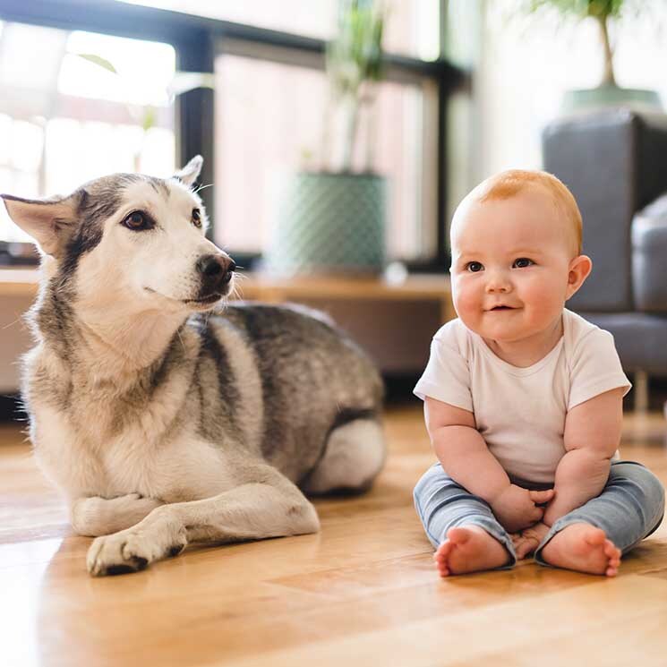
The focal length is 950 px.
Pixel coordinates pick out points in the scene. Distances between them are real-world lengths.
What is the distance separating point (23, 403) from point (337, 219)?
2.20 metres

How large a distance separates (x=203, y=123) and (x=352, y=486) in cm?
231

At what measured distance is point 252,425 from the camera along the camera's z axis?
192cm

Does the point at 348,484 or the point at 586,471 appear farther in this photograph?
the point at 348,484

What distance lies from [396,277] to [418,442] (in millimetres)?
1569

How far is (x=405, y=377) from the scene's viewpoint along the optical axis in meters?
4.52

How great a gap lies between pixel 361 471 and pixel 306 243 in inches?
74.5

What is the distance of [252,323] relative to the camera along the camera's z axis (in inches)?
84.0

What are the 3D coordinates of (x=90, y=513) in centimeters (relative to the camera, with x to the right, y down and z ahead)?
(-42, 31, 166)

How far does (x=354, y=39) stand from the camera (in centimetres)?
398

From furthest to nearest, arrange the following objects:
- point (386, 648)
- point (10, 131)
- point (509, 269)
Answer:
point (10, 131), point (509, 269), point (386, 648)

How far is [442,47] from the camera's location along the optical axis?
191 inches

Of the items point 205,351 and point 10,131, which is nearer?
point 205,351

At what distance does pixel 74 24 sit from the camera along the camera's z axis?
12.0 feet

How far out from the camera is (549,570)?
1420 mm

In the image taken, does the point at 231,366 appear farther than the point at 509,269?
Yes

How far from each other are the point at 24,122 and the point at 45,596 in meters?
2.70

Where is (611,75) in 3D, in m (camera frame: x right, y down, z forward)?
(1.04, -0.97, 3.58)

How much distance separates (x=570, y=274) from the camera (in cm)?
153

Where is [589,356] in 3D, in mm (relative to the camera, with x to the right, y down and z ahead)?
(405, 37, 1506)

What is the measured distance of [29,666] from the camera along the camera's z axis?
1021 mm

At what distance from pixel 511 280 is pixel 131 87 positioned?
2688 millimetres

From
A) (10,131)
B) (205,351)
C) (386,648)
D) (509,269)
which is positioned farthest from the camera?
(10,131)
